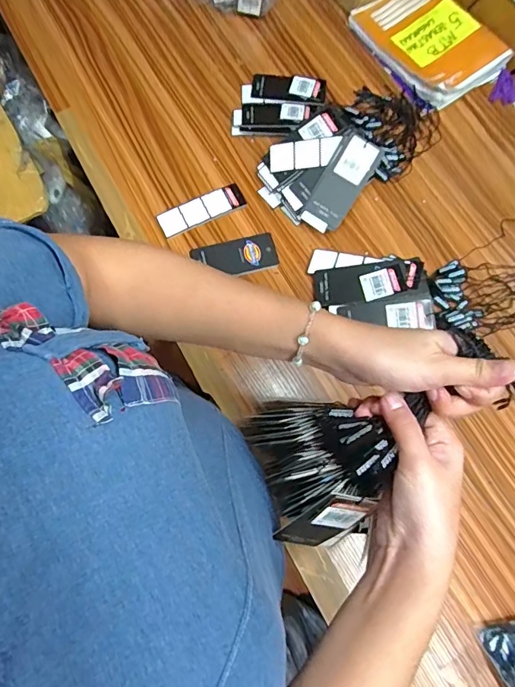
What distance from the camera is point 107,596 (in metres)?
0.170

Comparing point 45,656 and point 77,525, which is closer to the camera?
point 45,656

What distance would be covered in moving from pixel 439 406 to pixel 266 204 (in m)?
0.408

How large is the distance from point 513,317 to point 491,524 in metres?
0.254

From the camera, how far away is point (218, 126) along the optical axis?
2.111 ft

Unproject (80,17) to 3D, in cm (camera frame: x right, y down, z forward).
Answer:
(-28.2, -51.7, 69.7)

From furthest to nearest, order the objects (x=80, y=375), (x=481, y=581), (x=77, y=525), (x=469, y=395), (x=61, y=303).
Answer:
(x=481, y=581)
(x=469, y=395)
(x=61, y=303)
(x=80, y=375)
(x=77, y=525)

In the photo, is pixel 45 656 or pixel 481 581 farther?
pixel 481 581

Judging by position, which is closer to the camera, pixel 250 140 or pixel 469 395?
pixel 469 395

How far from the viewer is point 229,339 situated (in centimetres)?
33.3

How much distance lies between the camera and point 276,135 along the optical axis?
627 millimetres

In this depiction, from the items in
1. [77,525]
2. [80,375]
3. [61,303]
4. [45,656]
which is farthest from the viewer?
[61,303]

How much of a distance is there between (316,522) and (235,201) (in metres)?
0.431

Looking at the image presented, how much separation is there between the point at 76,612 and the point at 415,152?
0.681 metres

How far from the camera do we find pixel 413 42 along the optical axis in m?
0.687

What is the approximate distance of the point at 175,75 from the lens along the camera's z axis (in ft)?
2.197

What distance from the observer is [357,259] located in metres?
0.566

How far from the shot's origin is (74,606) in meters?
0.160

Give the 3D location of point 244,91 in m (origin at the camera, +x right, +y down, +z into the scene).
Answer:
(-0.020, -0.372, 0.659)

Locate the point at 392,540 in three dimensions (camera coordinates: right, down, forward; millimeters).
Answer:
(90, 133, 302)

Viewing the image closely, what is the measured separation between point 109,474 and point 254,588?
0.101 metres

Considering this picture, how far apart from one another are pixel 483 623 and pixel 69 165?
0.852 m

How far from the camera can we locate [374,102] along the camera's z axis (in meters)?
0.669
